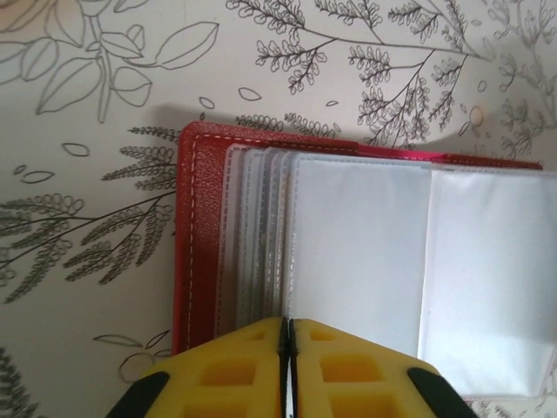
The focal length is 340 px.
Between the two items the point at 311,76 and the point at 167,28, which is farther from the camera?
the point at 311,76

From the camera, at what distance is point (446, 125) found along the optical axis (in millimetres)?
140

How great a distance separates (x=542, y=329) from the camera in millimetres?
130

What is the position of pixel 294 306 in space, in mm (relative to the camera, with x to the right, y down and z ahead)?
(4, 27, 95)

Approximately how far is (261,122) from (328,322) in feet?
0.206

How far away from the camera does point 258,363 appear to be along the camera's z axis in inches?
2.65

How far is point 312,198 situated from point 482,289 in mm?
79

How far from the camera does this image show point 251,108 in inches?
3.92

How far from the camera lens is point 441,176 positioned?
0.114m

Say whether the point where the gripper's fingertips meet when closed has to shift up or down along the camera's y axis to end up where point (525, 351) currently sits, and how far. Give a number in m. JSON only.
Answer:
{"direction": "down", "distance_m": 0.021}

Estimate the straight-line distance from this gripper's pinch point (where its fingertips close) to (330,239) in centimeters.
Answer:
2.9

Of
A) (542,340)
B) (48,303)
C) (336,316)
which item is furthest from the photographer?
(542,340)

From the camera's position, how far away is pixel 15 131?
74mm

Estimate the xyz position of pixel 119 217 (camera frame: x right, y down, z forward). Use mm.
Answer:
(-41, 2, 85)

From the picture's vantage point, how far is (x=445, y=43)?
5.33 inches

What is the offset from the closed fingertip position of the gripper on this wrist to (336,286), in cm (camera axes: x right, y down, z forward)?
(1.4, -1.2, 0.6)

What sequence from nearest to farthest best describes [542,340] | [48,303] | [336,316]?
1. [48,303]
2. [336,316]
3. [542,340]

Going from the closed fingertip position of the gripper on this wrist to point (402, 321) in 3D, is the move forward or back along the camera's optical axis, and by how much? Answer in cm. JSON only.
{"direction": "forward", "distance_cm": 2.1}

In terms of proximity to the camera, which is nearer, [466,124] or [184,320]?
[184,320]

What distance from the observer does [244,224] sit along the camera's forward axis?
9.0cm

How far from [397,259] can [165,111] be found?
0.271ft

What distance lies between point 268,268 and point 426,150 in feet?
0.279

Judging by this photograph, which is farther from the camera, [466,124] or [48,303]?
[466,124]

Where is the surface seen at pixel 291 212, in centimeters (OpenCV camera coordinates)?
(0.3, 0.1, 9.1)

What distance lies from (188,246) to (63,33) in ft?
0.188

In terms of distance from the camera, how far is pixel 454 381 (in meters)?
0.131

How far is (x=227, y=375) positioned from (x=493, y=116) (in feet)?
0.514
